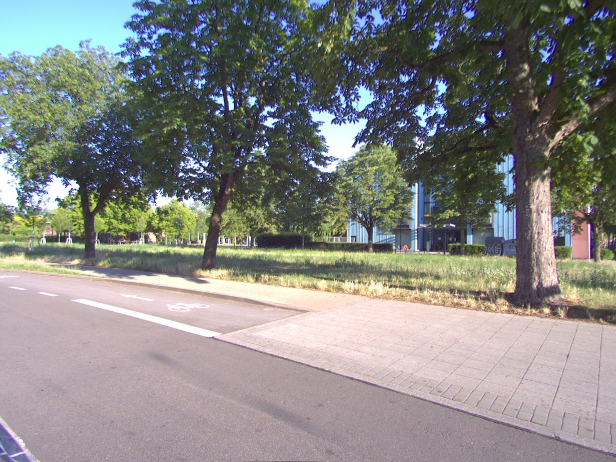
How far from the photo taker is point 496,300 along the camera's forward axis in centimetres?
747

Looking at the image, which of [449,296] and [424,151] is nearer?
[449,296]

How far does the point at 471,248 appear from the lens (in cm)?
3741

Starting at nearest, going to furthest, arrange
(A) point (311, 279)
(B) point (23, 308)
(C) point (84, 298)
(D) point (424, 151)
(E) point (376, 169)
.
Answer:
(B) point (23, 308) → (C) point (84, 298) → (A) point (311, 279) → (D) point (424, 151) → (E) point (376, 169)

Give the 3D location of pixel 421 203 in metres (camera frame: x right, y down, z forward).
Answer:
(14.72, -3.48, 50.81)

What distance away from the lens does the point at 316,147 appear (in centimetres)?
1280

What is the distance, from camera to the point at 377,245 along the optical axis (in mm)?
43561

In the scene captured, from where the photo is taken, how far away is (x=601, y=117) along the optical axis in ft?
24.9

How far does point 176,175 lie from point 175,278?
345cm

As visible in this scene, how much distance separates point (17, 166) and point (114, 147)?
4.31 meters

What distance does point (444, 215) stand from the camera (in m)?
30.9

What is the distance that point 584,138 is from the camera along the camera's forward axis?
7.01 metres

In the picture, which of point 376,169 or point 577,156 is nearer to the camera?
point 577,156

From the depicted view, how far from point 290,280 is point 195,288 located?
2.76 m

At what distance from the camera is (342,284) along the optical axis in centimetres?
1015

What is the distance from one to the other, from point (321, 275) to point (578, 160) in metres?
7.40

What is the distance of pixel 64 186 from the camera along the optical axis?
19.1m

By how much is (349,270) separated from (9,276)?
12.6 m

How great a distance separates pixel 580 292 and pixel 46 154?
2095 centimetres

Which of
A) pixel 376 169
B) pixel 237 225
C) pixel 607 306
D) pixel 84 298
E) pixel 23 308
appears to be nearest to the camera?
pixel 607 306

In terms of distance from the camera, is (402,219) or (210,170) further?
(402,219)

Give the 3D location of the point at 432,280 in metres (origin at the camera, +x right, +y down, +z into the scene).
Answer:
(3.60, 1.40, 11.30)

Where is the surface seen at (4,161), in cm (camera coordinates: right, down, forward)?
(-1394, -312, 1698)
